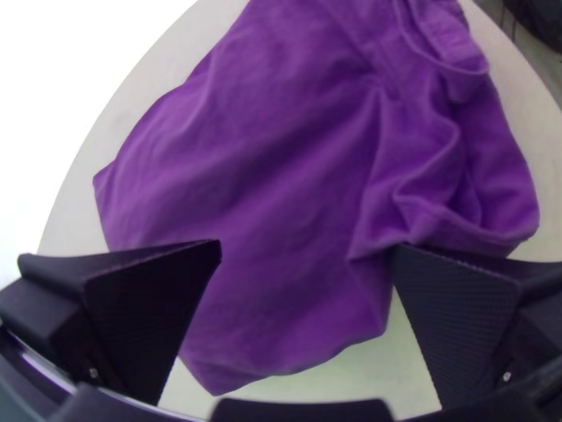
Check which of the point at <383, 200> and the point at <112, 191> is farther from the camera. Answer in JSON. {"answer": "point at <112, 191>"}
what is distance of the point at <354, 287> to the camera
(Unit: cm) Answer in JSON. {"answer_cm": 11.8}
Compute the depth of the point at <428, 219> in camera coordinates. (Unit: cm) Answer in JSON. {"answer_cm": 8.3}
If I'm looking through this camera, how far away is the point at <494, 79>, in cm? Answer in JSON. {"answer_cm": 11.9}
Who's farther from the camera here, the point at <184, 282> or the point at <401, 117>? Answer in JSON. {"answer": "point at <401, 117>"}
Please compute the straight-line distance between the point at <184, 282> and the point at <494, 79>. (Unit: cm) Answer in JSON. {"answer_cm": 20.7}
